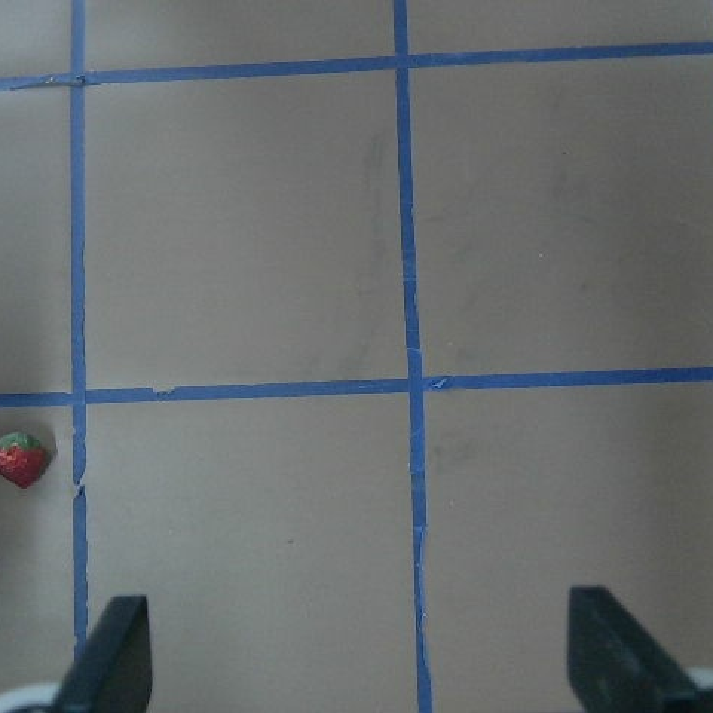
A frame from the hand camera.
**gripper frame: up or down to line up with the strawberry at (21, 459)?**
Down

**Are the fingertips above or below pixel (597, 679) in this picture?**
Above

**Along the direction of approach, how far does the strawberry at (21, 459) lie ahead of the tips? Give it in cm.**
30.6 cm

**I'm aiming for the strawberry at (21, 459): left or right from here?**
Left

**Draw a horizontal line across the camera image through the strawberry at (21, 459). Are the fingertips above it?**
No

